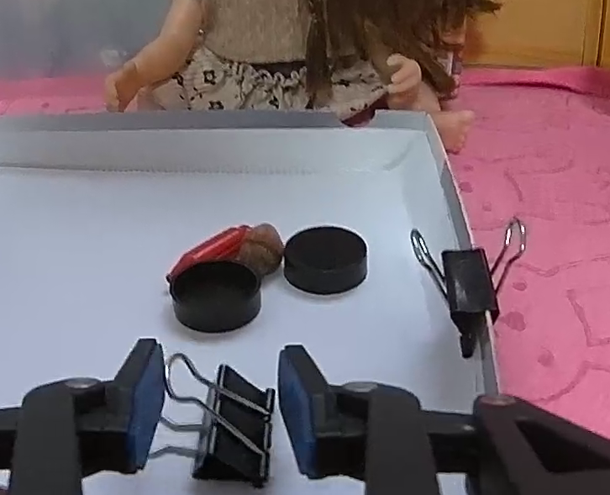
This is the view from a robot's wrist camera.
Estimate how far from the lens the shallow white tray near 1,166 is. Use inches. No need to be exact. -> That's 13 in.
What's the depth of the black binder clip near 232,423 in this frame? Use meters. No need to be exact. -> The depth is 0.18 m.
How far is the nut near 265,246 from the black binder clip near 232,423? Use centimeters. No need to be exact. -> Looks like 8 cm.
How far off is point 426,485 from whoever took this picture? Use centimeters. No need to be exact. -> Maybe 7 cm.
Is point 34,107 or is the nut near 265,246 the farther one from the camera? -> Point 34,107 is further.
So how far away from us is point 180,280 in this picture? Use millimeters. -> 237 mm, roughly.
